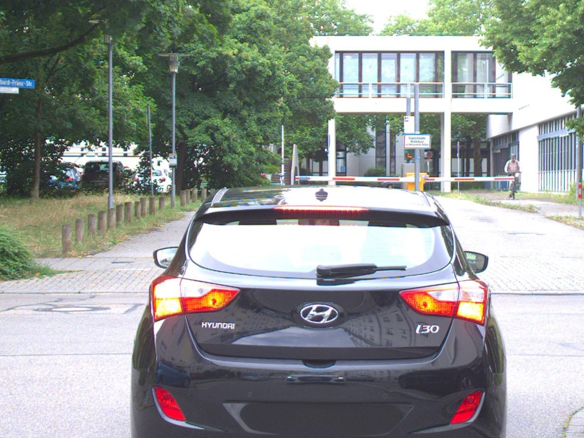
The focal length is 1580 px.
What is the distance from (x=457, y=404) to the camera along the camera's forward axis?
6979 mm

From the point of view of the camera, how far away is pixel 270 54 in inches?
2142

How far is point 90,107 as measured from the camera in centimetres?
4586

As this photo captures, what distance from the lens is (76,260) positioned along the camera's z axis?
2573cm

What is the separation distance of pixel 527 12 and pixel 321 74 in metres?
15.3

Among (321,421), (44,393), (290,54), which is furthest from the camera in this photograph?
(290,54)

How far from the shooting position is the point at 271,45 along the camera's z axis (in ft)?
182

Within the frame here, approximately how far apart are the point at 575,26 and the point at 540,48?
139 centimetres

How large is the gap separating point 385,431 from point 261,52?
47.5 m

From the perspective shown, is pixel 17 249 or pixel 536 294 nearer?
pixel 536 294

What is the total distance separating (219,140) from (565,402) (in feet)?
140

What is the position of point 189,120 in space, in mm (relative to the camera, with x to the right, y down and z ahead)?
(-3516, -3359, 54414)

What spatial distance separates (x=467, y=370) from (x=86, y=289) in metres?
14.8

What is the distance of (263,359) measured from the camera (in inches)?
275

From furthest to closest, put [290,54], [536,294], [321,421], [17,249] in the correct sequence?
[290,54]
[17,249]
[536,294]
[321,421]

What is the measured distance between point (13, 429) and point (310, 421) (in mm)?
3317

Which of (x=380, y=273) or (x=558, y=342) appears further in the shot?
(x=558, y=342)

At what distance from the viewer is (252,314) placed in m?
6.87

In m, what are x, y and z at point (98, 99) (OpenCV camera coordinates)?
(-6.20, -3.82, 50.67)

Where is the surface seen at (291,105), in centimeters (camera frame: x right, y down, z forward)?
(-3, -418, 5819)

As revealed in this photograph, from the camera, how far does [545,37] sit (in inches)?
1889

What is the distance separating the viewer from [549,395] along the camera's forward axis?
11156mm

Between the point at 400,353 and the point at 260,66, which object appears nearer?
the point at 400,353
